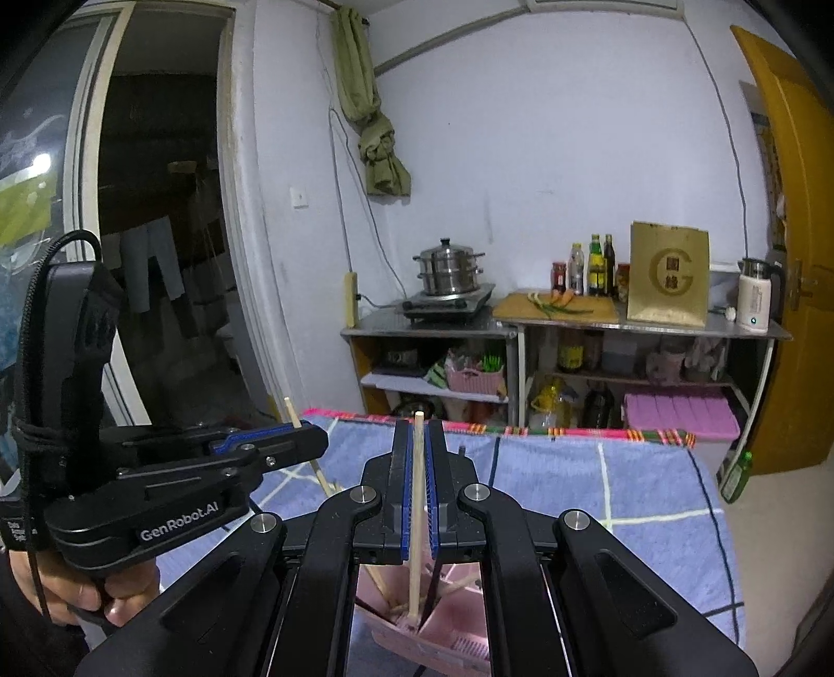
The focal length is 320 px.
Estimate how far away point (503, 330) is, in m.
1.056
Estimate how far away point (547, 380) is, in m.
1.389
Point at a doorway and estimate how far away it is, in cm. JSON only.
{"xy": [189, 353], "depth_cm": 278.3}
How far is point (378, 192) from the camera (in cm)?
147.6
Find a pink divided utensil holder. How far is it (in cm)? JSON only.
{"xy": [467, 379], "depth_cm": 120.0}
